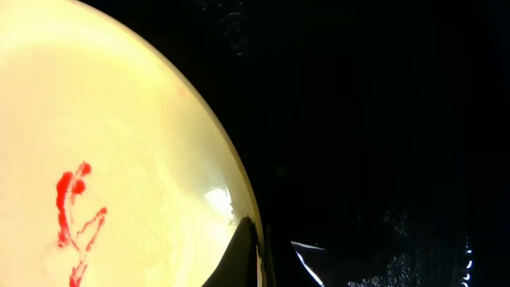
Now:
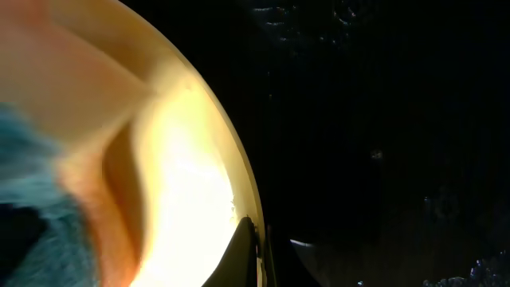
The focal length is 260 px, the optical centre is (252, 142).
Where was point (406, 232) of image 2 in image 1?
[323, 239]
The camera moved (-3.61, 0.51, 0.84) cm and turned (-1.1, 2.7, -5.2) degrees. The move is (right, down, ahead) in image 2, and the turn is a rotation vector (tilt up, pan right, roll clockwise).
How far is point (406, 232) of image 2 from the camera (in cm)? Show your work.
In image 1: (323, 239)
Lens distortion: small
Without the rotation = (323, 239) rotated by (1.1, -2.7, 5.2) degrees = (301, 238)
Parallax in x = 301 - 406 = -105 px
Pixels from centre = 301 - 252 = 49 px
Depth = (focal length * move right - pixels from centre * move ahead) / parallax = (260 * (-3.61) - 49 * 0.84) / (-105) = (-938.6 - 41.16) / (-105) = -979.76 / (-105) = 9.3 cm
